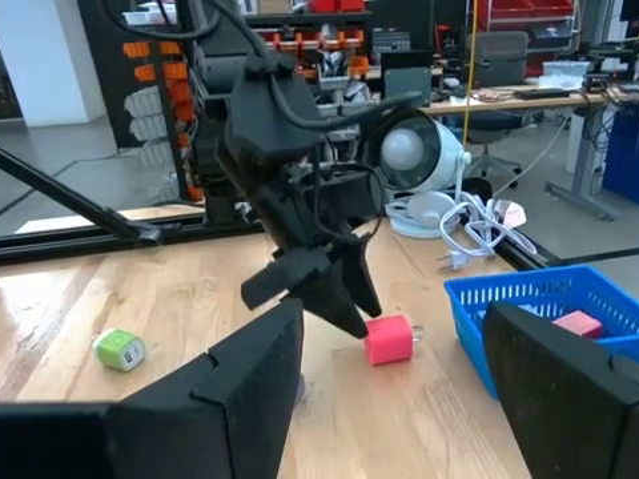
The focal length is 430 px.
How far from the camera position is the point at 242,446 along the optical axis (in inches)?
2.62

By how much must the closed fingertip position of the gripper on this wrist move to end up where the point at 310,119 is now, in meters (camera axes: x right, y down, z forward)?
(-0.024, -0.104, 0.198)

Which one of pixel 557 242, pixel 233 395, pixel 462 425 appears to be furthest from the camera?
pixel 557 242

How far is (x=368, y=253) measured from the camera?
59.8 centimetres

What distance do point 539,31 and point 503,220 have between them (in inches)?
172.19

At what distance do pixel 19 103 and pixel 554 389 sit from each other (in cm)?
618.9

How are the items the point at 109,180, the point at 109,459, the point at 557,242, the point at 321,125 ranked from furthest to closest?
the point at 109,180, the point at 557,242, the point at 321,125, the point at 109,459

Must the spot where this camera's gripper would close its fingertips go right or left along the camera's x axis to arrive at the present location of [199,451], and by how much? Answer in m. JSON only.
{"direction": "left", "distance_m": 0.032}

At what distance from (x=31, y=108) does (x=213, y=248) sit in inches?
217.14

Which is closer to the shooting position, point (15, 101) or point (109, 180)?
point (109, 180)

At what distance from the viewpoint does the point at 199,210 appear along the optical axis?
0.749 meters

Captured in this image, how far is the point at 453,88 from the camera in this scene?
8.672ft

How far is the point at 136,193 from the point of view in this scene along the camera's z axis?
3.093 m

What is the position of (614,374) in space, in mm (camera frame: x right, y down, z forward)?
(45, 21, 62)

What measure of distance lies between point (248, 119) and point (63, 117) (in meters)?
5.763

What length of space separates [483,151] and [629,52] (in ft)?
8.051

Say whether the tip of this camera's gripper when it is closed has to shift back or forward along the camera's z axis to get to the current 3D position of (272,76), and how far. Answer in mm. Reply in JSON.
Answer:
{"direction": "forward", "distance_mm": 196}

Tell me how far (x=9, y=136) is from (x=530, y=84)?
5.777 metres

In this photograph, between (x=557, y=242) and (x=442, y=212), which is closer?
(x=442, y=212)

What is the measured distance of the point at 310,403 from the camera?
0.362 m

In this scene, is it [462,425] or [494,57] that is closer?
[462,425]

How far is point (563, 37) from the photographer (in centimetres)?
382.0

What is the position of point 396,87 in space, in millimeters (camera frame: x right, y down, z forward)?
(395, -782, 2187)

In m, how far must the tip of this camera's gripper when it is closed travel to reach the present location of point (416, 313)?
0.370

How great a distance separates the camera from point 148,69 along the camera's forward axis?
2.454m

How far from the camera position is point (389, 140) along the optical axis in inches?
23.00

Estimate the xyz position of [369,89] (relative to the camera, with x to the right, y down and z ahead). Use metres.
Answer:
(0.272, -0.809, 2.313)
